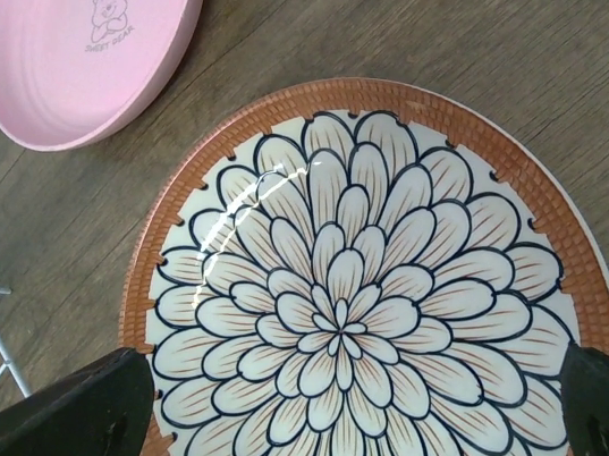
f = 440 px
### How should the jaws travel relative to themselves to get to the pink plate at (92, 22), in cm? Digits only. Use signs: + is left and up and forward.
(17.8, 6.5, 24.9)

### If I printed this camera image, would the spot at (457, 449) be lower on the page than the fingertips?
yes

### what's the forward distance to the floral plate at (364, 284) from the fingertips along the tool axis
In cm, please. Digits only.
8.9

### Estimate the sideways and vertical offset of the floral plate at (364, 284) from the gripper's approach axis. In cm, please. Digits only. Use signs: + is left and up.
(-0.4, -3.6)

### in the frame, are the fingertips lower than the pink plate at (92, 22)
yes

